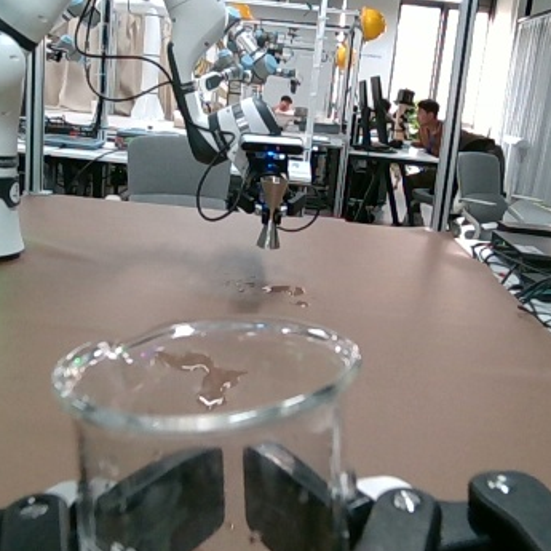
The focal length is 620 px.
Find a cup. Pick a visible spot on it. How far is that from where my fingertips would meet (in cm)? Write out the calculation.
Where the fingertips would meet: at (237, 441), depth ~ 16.4 cm
Cup: at (216, 486), depth ~ 9.7 cm
Ahead = object depth - fingertip depth = 9.7 - 16.4 = -6.7 cm
Right of the fingertips ~ 0.1 cm
Down from the fingertips ~ -1.7 cm
Distance = sqrt(ahead**2 + right**2 + down**2) = sqrt((-6.7)**2 + 0.1**2 + (-1.7)**2) = 6.9 cm
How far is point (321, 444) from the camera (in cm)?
10.5
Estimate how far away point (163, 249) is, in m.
1.287
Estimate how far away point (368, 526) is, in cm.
10.7
